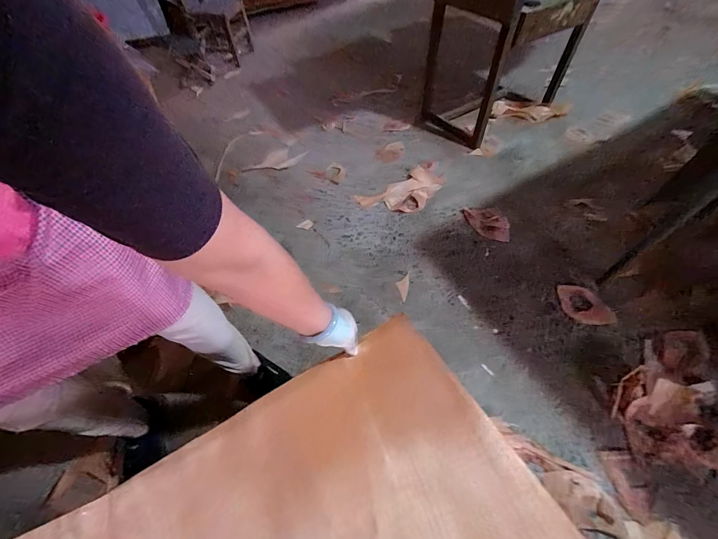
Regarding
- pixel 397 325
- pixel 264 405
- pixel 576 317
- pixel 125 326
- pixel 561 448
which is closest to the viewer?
pixel 125 326

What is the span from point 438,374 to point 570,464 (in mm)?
502

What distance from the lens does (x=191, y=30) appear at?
207.4 centimetres

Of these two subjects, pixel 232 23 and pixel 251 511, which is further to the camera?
pixel 232 23

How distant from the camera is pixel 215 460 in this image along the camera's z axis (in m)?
0.53

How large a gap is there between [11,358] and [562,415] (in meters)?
1.15

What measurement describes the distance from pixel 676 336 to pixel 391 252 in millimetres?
932

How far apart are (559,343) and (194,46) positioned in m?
2.63

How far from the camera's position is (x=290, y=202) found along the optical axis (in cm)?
134.7

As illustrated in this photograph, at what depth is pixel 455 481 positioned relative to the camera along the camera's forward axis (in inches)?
19.37

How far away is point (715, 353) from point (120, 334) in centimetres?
150.7

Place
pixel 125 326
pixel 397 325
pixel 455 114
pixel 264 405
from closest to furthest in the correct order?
pixel 125 326 → pixel 264 405 → pixel 397 325 → pixel 455 114

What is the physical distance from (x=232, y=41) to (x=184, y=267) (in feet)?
8.41

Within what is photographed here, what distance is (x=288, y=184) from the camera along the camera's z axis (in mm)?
1421

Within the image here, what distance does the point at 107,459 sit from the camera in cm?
85.1

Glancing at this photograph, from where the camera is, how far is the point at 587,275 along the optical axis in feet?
3.49

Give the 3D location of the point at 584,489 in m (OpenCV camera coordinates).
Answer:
(0.541, 0.529, 0.729)

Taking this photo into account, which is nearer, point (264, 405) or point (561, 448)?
point (264, 405)

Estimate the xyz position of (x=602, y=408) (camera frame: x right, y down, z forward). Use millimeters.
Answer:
(662, 379, 826)

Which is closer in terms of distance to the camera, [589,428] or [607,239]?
[589,428]

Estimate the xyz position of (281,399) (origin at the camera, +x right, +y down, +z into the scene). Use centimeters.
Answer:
(-14.7, 24.6, 57.4)

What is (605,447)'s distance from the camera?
77.7 centimetres

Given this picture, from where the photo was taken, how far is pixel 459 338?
955mm
